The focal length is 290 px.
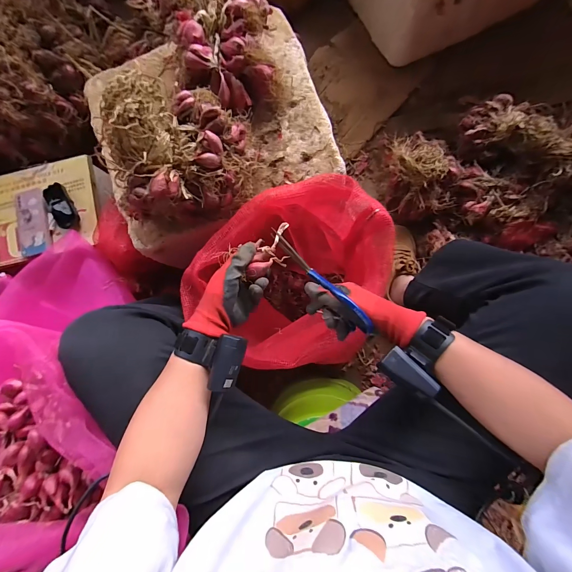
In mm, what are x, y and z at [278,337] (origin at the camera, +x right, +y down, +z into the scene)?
(-15, 107, 600)

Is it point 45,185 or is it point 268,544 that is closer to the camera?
point 268,544

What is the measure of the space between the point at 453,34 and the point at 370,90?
24.8 centimetres

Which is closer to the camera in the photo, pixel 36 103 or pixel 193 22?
pixel 193 22

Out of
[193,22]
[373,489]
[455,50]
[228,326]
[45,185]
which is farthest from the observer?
[455,50]

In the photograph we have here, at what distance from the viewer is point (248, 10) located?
0.47 meters

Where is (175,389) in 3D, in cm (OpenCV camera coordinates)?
(-13.2, 12.2, 34.1)

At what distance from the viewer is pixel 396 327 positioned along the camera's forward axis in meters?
0.37

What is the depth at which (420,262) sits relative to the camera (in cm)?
79.5

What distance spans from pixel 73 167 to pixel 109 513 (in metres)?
0.80

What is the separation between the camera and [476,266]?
55.5cm

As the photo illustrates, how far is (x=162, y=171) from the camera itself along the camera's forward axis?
44.9 centimetres

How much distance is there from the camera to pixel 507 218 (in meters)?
0.76

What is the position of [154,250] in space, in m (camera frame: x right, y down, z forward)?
(-0.273, -0.073, 0.599)

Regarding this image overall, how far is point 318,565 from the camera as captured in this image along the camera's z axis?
21.3cm

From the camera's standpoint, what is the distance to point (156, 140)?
17.53 inches

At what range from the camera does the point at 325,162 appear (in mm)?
555

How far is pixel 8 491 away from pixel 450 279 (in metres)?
0.82

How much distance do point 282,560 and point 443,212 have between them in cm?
84.9

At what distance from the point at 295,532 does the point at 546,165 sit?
3.054 ft

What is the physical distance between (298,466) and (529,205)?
0.86m

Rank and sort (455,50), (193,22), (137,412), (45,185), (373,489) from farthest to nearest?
(455,50)
(45,185)
(193,22)
(137,412)
(373,489)

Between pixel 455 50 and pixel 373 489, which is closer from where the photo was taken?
pixel 373 489
